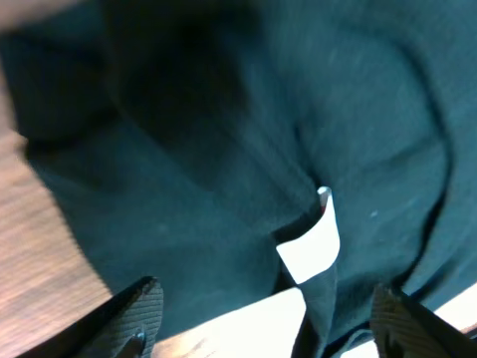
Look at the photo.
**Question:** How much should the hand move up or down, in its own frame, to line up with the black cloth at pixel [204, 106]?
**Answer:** Move 3.7 cm up.

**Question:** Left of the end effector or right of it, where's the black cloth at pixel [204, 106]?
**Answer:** I'm going with left.

